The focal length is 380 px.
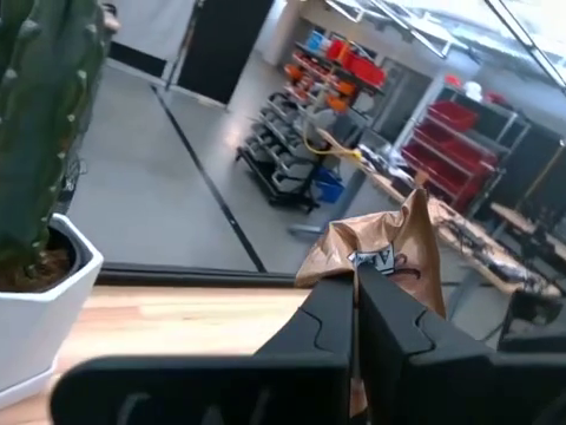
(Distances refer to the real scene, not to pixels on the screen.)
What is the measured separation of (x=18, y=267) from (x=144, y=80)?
506.3 cm

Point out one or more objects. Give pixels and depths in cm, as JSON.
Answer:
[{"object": "beige tea packet", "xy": [392, 250], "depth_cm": 10.4}]

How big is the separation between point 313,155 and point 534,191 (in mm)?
3047

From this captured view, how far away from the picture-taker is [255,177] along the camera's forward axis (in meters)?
3.771

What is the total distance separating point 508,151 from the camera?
4.607m

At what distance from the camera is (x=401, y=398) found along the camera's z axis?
0.061m

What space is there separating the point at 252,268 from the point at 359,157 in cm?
104.7

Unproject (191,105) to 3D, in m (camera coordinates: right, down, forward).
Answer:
(-1.127, -1.332, 4.895)

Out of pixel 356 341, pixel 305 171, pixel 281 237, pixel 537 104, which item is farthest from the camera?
pixel 537 104

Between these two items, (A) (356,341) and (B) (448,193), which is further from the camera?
(B) (448,193)

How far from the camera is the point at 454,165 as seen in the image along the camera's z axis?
487.6 cm

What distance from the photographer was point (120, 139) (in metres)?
3.097

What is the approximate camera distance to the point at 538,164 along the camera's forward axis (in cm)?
441.3

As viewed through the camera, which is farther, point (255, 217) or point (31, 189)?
point (255, 217)

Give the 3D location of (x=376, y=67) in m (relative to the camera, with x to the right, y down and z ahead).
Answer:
(0.741, -1.136, 2.950)

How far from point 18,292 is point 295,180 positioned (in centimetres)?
308.6

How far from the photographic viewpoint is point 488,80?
4.796 m

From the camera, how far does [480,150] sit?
476.5 cm
